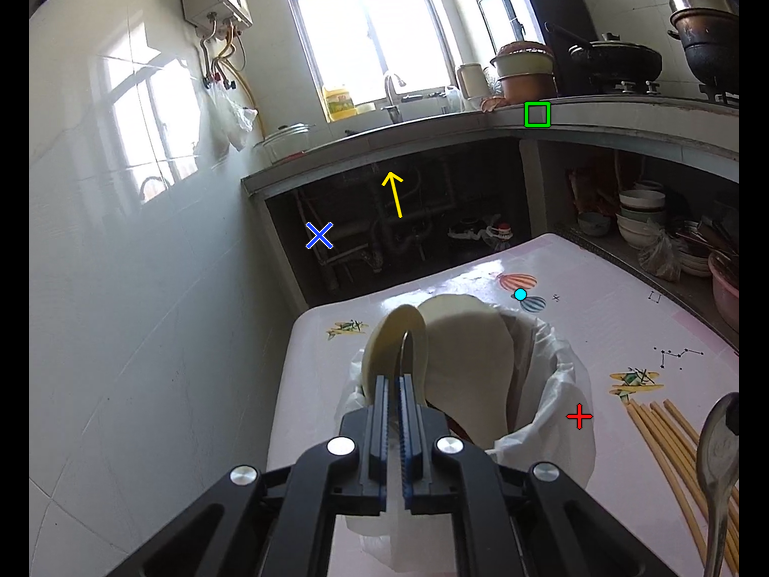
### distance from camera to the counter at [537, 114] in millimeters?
681 mm

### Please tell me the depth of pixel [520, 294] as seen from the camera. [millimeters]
447 mm

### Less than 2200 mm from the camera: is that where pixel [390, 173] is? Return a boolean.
True

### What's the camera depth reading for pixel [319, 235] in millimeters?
1624 mm

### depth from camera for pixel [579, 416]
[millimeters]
100 mm

